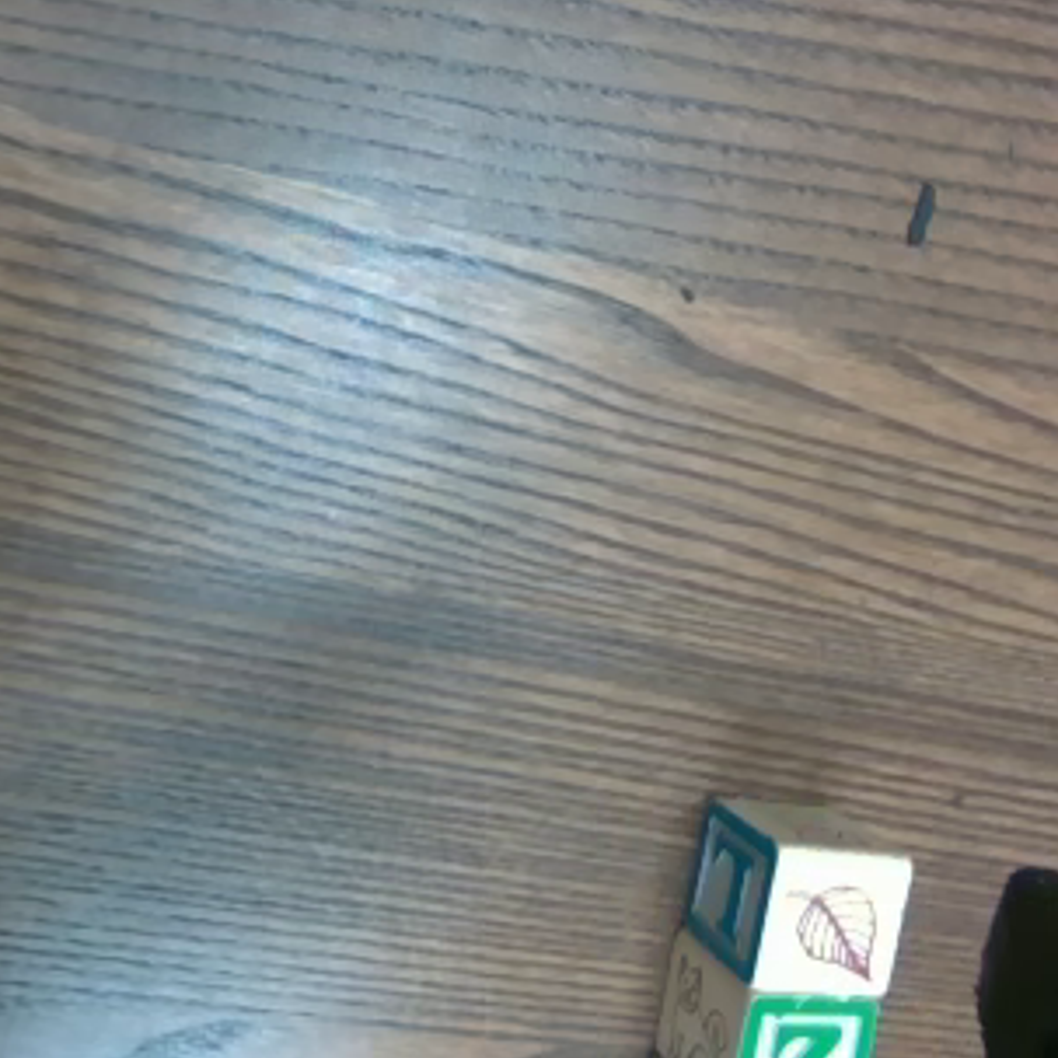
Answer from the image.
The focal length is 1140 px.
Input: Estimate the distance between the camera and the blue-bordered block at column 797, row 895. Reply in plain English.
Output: Approximately 8.6 in.
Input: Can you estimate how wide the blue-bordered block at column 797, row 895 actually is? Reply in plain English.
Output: I'd say 1.6 in.
